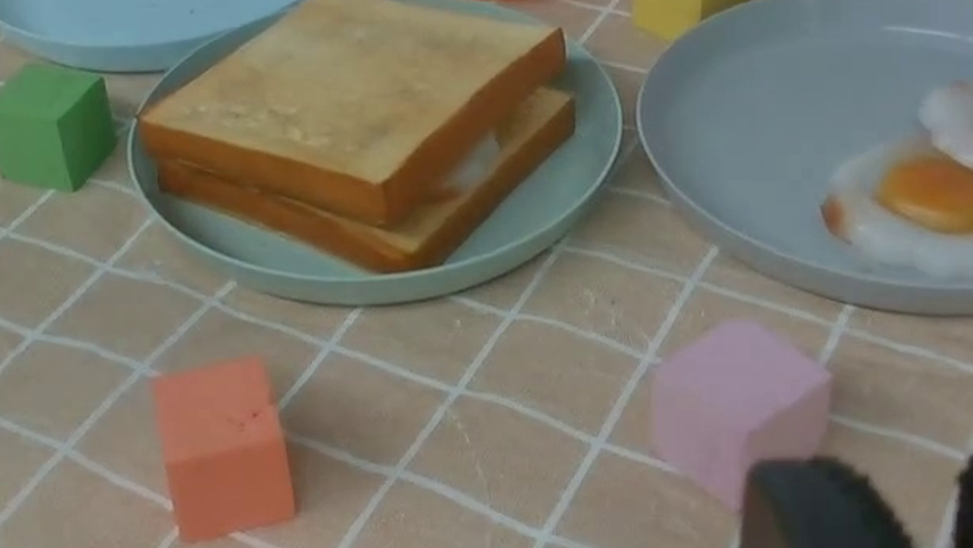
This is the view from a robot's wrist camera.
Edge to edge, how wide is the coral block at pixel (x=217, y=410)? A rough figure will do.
34 mm
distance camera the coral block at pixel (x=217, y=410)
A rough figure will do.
414 mm
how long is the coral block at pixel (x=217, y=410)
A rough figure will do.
48 mm
